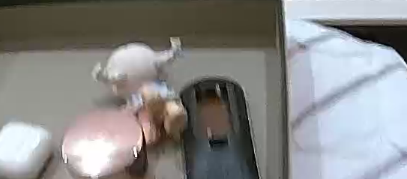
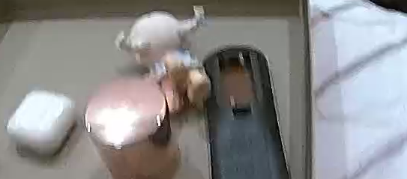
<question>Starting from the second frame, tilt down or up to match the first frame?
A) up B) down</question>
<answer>A</answer>
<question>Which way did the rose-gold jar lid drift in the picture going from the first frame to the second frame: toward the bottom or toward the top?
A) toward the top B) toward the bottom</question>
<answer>A</answer>
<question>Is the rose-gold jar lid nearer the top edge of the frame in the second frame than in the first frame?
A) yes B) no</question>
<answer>A</answer>
